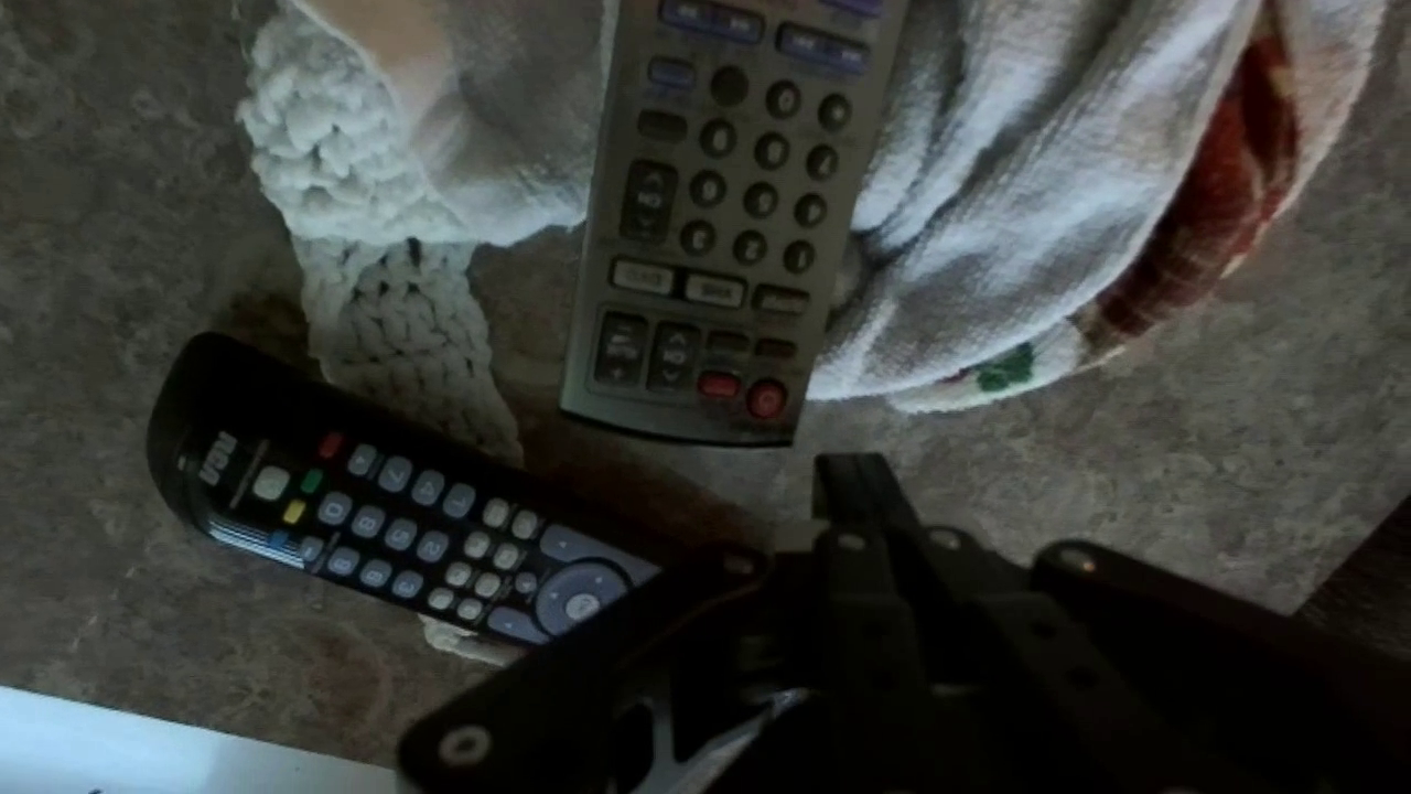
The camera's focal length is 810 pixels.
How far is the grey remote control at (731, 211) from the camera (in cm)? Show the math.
Actual span ≈ 4.8 cm
Edge pixels: (590, 188), (848, 230)
Apparent span = sqrt((848 - 590)^2 + (230 - 188)^2) = 261 px
Depth = focal length * actual span / apparent span = 810 * 4.8 / 261 = 14.9 cm
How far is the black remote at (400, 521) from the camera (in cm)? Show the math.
Actual span ≈ 4.6 cm
Edge pixels: (367, 594), (439, 436)
Apparent span = sqrt((439 - 367)^2 + (594 - 436)^2) = 174 px
Depth = focal length * actual span / apparent span = 810 * 4.6 / 174 = 21.4 cm
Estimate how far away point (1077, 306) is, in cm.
17.6
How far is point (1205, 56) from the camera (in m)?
0.153
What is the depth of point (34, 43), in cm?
17.3
